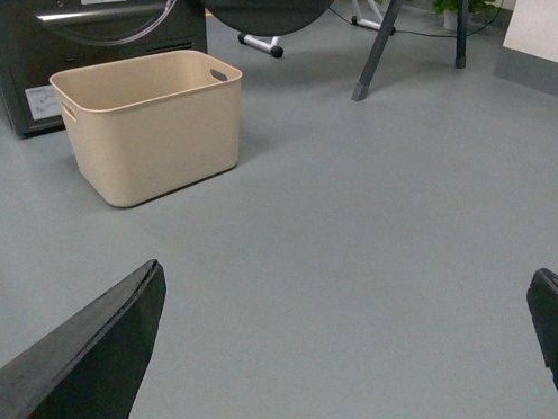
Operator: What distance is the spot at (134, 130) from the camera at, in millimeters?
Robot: 930 millimeters
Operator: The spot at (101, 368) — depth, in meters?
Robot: 0.08 meters
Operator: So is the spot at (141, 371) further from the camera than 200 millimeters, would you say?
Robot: no
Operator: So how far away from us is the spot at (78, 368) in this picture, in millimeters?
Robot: 71 millimeters
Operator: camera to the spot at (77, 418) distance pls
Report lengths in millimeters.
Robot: 73 millimeters
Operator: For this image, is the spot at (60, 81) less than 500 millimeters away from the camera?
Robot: no
